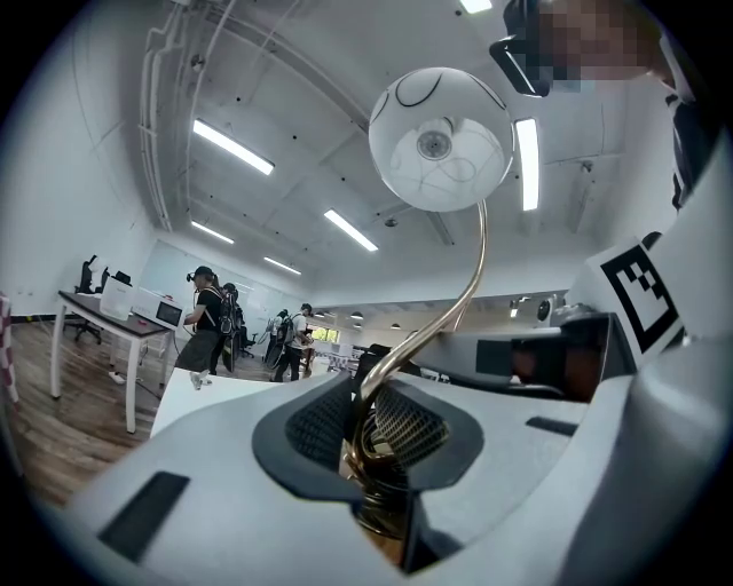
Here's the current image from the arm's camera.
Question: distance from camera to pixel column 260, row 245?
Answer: Approximately 16.5 ft.

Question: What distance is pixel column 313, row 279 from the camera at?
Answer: Approximately 21.3 ft.

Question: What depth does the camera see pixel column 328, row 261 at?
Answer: Approximately 19.0 ft.

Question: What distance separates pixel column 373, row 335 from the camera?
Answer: Approximately 20.5 ft.

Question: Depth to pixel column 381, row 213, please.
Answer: Approximately 10.7 ft.

